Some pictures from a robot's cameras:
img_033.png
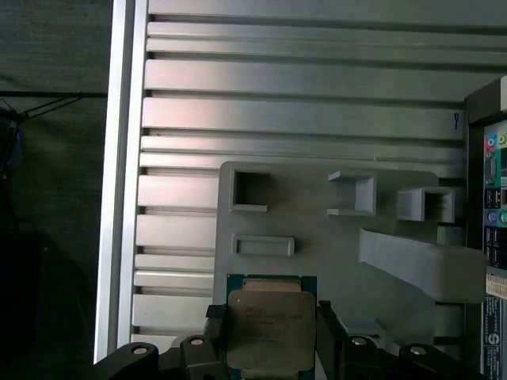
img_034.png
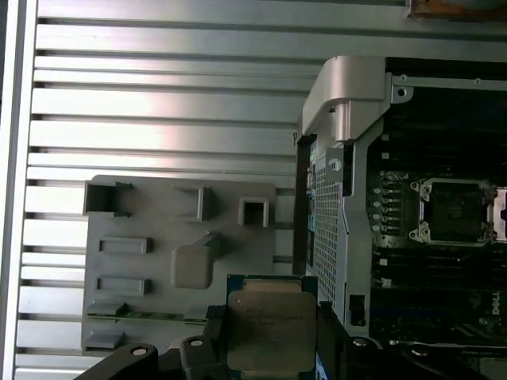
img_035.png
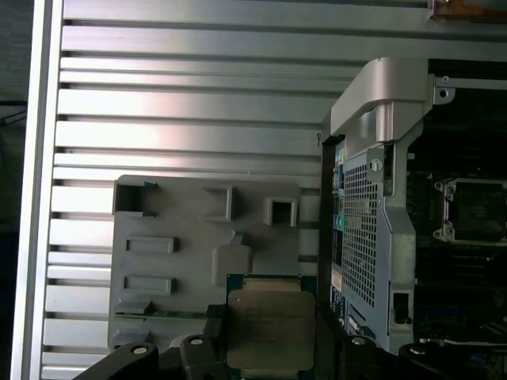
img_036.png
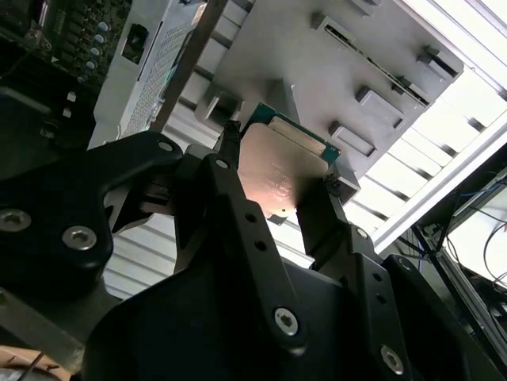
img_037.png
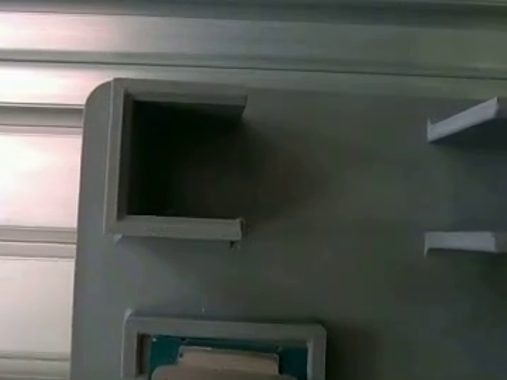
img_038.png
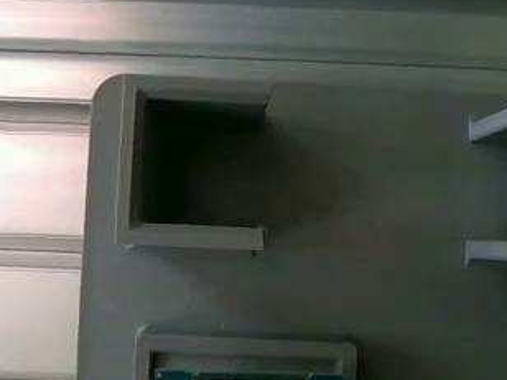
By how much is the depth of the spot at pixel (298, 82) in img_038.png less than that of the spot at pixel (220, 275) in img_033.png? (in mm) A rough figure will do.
117 millimetres
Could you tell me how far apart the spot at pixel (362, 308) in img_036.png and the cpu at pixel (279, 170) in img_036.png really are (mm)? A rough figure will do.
Around 80 millimetres
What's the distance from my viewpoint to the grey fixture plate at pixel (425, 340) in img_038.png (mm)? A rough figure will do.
Around 186 millimetres
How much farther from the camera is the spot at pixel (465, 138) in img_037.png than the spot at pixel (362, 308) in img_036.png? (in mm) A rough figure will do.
95 millimetres
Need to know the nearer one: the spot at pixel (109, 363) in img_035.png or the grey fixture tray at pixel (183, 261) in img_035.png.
The spot at pixel (109, 363) in img_035.png
